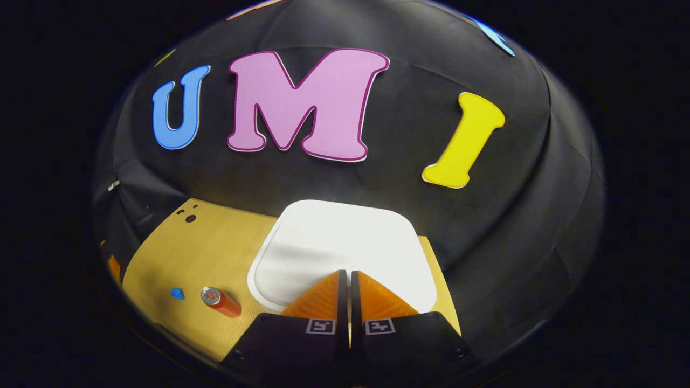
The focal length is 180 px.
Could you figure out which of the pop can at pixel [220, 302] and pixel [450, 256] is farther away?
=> pixel [450, 256]
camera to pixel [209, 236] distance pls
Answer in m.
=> I'd say 0.468 metres.
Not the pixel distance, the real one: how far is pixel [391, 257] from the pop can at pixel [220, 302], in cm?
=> Roughly 34.3 centimetres in a straight line.
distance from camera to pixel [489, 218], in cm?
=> Somewhere near 48.0 centimetres.
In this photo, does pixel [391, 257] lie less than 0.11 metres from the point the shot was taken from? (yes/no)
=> no
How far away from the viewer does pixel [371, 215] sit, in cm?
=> About 28.7 centimetres from the camera.
